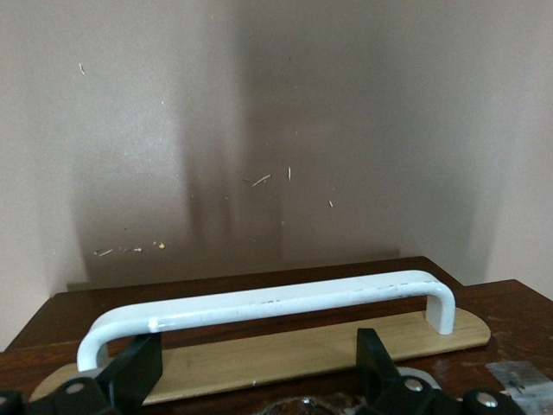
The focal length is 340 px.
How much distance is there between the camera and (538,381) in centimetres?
15.5

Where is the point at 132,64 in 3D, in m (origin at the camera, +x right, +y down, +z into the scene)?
(-0.103, -0.103, 0.233)

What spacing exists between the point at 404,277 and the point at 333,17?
198mm

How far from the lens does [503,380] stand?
0.155 metres

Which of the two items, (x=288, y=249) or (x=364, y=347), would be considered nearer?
(x=364, y=347)

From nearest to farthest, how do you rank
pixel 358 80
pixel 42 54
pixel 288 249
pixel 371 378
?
pixel 371 378
pixel 42 54
pixel 358 80
pixel 288 249

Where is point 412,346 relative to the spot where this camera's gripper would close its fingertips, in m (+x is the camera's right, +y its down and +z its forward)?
(0.077, 0.005, 0.002)

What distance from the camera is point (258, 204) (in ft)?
0.933

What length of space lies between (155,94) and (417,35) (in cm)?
20.9

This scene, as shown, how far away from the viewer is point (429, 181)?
308mm

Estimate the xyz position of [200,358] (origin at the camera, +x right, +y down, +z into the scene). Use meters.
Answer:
(-0.038, 0.070, 0.158)

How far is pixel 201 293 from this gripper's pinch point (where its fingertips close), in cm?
11.3

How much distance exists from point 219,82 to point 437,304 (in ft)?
0.675

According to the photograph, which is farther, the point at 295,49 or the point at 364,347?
the point at 295,49

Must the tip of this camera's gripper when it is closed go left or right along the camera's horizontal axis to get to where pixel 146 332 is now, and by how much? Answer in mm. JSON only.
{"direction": "left", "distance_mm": 44}

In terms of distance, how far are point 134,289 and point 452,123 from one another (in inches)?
12.09

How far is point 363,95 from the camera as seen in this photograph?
0.272 m

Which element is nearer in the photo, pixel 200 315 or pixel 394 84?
pixel 200 315

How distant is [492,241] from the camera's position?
1.133 feet

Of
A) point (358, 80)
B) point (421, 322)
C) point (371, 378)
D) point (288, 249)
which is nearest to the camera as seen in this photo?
point (371, 378)

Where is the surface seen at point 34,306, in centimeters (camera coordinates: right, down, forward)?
(-20.3, 7.9, 27.6)

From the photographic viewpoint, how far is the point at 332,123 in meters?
0.274

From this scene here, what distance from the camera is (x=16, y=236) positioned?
25.6cm

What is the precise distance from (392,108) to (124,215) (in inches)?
9.31

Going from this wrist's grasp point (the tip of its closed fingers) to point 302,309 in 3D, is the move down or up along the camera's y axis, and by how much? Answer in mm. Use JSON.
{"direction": "up", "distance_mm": 20}

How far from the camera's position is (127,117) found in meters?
0.244

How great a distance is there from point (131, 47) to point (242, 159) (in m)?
0.110
